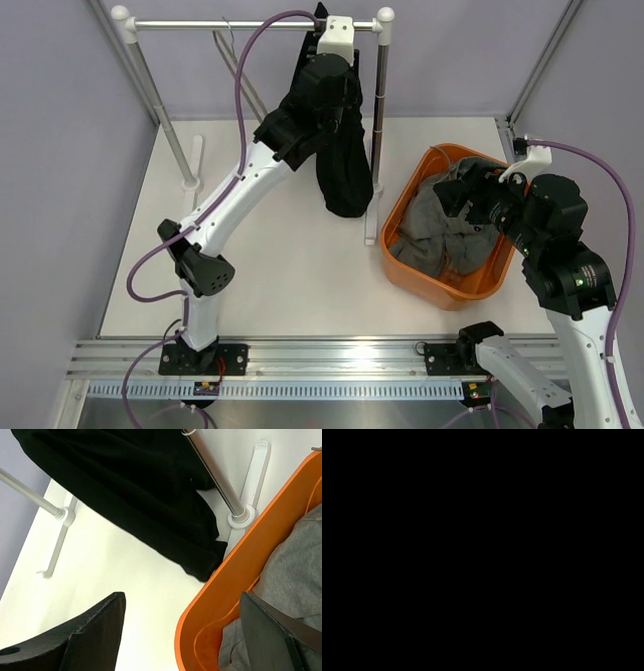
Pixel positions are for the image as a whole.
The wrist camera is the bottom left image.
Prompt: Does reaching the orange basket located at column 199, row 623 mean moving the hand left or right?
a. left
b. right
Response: b

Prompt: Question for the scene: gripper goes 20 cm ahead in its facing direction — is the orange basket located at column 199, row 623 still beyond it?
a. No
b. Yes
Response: a

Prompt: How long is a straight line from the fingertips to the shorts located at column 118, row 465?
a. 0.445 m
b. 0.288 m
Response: b

